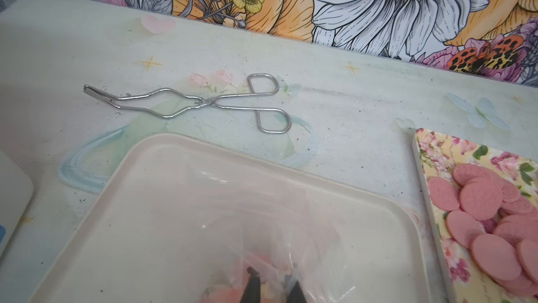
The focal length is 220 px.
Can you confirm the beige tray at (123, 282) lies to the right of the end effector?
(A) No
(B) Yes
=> A
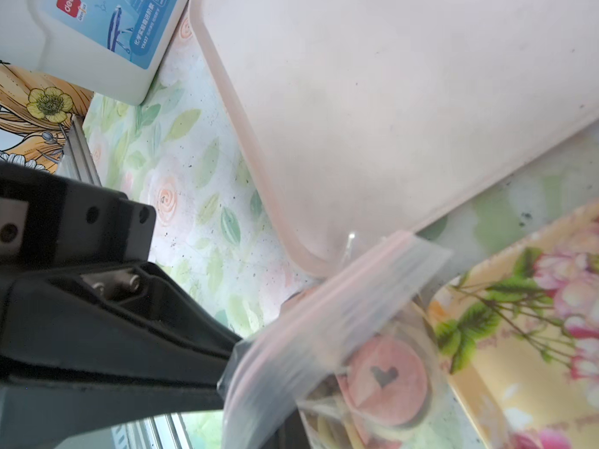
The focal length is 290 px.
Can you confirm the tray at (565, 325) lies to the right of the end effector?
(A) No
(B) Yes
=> B
